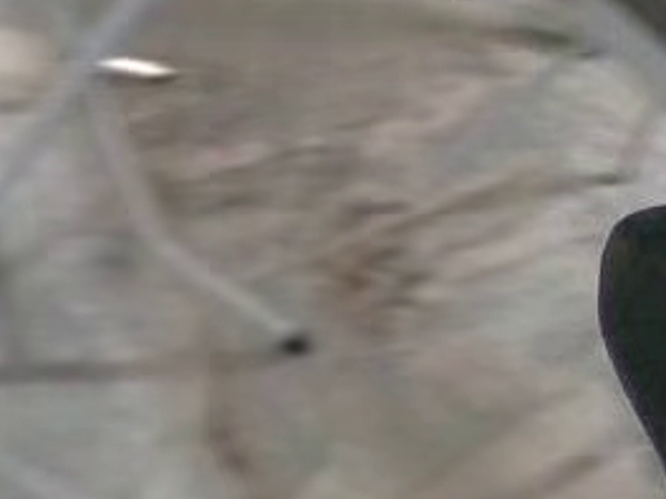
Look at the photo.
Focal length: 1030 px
I need to know: is point column 256, row 341 over 1900 mm from the camera?
Answer: no
I need to know: is point column 397, row 288 over 2700 mm from the camera?
Answer: no
I need to know: is point column 397, row 464 over 500 mm from the camera?
Answer: yes
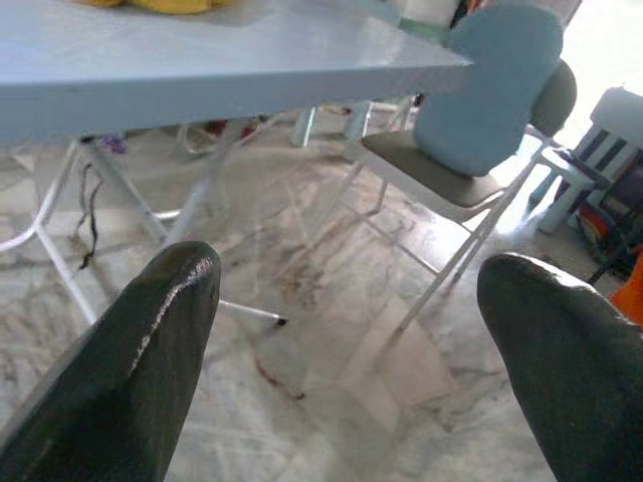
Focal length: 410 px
I need to know: is point column 540, row 19 over 2300 mm from the camera?
Answer: no
I need to know: is point column 414, row 325 over 500 mm from the camera?
Answer: yes
I need to know: is point column 363, row 267 over 820 mm from the camera?
Answer: yes
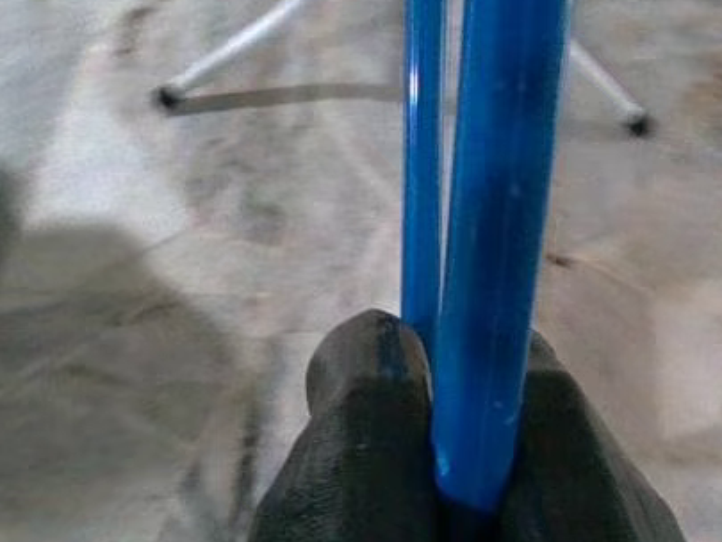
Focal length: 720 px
I need to know: is point column 16, row 250 over 400 mm from the camera?
Answer: yes
I need to know: is point column 669, row 339 over 400 mm from the camera?
Answer: yes
I need to know: is point column 114, row 343 over 500 mm from the camera?
Answer: yes
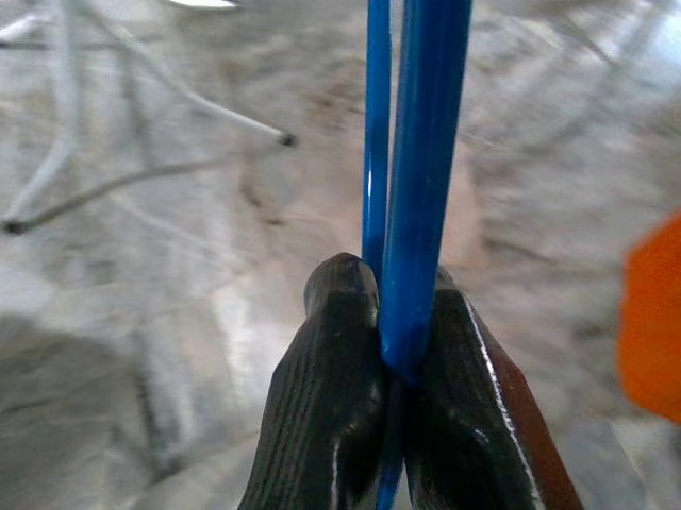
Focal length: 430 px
I need to know: is point column 608, row 210 over 400 mm from the camera?
Answer: yes
I need to know: is point column 146, row 143 over 2000 mm from the camera?
Answer: no
I need to know: is point column 273, row 256 over 2000 mm from the camera?
Answer: no
